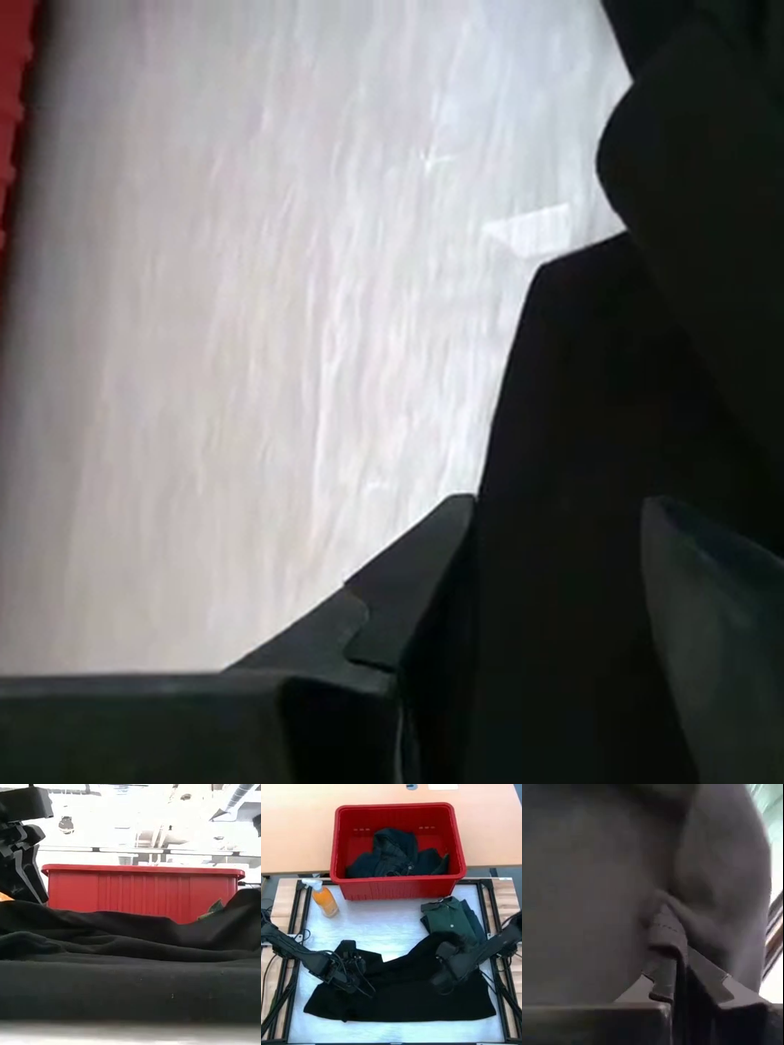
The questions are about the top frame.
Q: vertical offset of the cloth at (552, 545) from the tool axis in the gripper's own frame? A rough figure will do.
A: Offset is 4 cm down.
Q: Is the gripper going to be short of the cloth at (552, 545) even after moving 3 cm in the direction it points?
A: yes
